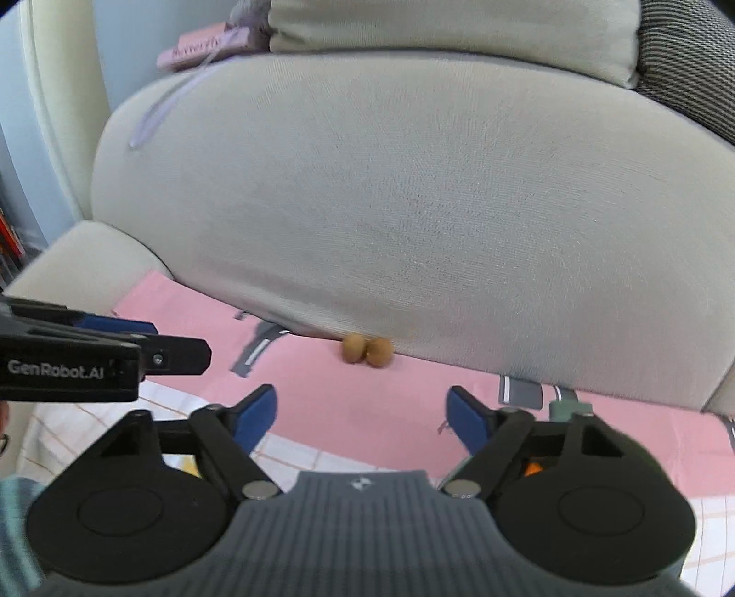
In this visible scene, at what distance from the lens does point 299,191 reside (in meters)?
0.31

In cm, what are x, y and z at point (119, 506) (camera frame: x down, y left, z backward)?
(3.6, 4.5, -4.3)

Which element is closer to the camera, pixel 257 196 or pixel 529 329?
pixel 529 329

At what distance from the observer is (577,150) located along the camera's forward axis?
0.22 m

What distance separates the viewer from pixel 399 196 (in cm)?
28.1

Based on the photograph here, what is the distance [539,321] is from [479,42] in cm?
26.2

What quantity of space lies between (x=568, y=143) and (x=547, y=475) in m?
0.27

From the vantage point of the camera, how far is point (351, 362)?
13.21 inches

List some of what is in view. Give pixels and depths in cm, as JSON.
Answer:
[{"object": "beige armrest", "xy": [87, 257], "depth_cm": 38.7}, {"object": "pink book", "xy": [202, 48], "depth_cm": 33.8}]

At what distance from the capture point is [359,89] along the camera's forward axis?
26.4 cm

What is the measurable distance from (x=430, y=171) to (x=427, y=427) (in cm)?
21.4

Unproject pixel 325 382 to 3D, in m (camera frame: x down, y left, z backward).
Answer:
(0.068, 0.038, -0.316)

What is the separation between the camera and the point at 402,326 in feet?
1.09

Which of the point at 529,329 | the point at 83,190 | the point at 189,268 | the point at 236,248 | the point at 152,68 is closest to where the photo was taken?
the point at 529,329

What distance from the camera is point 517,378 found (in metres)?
0.31

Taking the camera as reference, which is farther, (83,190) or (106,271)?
(83,190)

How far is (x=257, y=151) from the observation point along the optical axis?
12.09 inches

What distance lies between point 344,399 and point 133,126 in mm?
465
